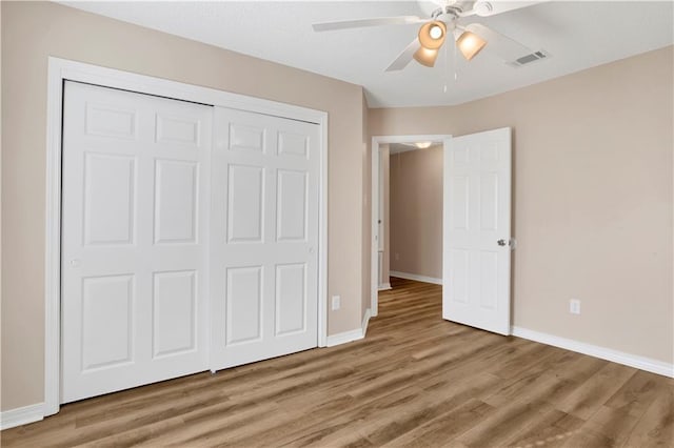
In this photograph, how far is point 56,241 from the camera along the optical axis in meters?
2.16

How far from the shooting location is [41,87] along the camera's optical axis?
6.95 feet

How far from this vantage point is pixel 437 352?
3129 mm

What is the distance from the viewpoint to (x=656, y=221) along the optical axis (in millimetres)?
2764

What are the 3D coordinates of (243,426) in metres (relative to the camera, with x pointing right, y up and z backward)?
(-0.52, -1.13, -2.02)

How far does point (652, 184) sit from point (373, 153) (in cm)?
252

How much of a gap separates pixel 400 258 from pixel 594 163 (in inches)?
167

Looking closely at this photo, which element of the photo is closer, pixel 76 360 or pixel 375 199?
pixel 76 360

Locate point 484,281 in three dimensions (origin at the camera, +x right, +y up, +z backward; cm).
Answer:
(153, -59, -374)

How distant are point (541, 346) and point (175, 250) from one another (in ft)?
10.7

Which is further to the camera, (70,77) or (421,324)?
(421,324)

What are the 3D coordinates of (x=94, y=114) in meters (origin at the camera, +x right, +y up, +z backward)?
(-1.55, 0.70, -2.31)

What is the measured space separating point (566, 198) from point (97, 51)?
3.83 metres

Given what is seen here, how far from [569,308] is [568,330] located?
200 mm

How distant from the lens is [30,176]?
82.4 inches

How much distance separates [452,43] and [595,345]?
2766 millimetres

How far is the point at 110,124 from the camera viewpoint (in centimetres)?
235

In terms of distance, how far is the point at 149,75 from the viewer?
246 cm

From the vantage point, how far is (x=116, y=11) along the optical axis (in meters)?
2.25

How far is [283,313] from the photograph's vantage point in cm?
307

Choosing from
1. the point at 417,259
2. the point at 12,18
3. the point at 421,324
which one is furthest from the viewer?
the point at 417,259

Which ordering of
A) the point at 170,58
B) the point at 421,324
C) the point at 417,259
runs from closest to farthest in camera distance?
the point at 170,58 → the point at 421,324 → the point at 417,259

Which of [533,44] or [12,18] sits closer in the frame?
[12,18]
